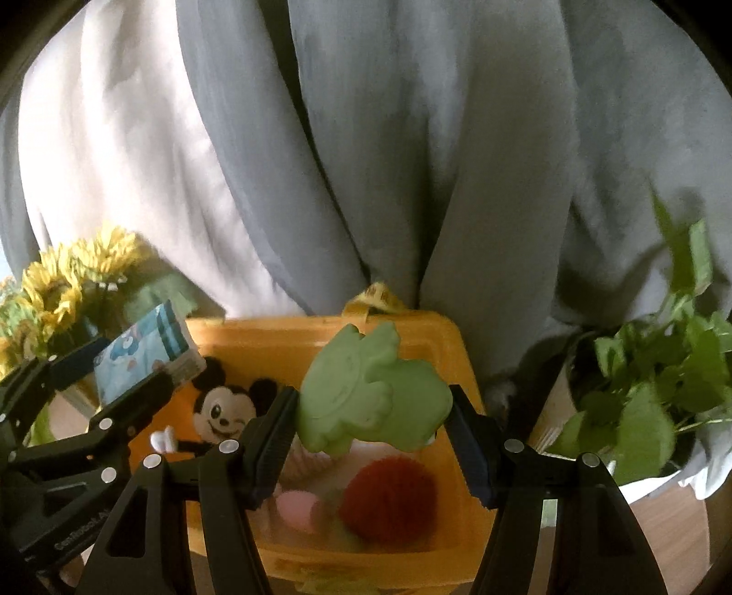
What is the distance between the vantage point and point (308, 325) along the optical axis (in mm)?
228

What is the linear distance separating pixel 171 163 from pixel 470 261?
0.992ft

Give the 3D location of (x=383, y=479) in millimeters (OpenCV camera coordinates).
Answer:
(10, 126, 189)

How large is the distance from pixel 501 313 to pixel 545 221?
8.2cm

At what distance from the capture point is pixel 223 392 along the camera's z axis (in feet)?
0.702

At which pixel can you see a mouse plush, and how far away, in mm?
(220, 412), 201 mm

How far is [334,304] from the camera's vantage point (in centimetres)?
25.7

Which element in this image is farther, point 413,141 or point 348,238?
point 348,238

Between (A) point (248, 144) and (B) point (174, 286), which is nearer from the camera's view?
(A) point (248, 144)

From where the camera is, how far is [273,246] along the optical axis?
23.1cm

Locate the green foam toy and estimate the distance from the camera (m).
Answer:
[373,401], 0.088 m

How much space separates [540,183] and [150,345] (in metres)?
0.235

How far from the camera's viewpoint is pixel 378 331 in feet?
0.348

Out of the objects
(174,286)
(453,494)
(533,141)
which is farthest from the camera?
(174,286)

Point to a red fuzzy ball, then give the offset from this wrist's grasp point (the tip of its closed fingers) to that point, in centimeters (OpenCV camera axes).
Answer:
(389, 499), offset (1.3, 10.0, 4.6)

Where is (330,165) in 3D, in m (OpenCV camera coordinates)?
(-0.029, -0.107, 0.181)

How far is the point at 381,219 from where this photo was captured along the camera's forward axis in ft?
0.698

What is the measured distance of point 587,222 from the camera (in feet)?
0.631

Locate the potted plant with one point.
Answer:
(664,389)

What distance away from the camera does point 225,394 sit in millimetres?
213

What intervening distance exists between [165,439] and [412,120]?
0.313m
